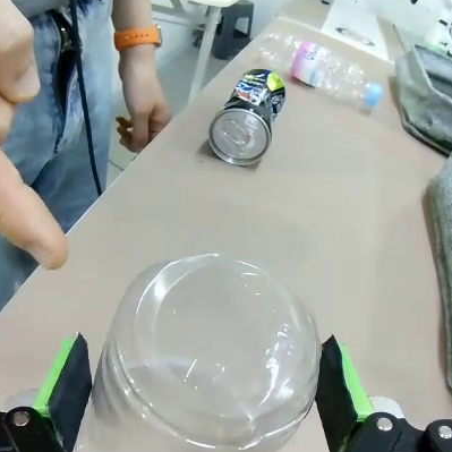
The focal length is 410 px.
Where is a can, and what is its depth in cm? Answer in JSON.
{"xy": [240, 130], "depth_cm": 32.4}
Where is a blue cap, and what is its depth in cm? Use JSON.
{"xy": [374, 94], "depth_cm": 46.1}
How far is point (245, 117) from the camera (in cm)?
31.8
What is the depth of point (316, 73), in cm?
47.7
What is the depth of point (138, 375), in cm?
11.5
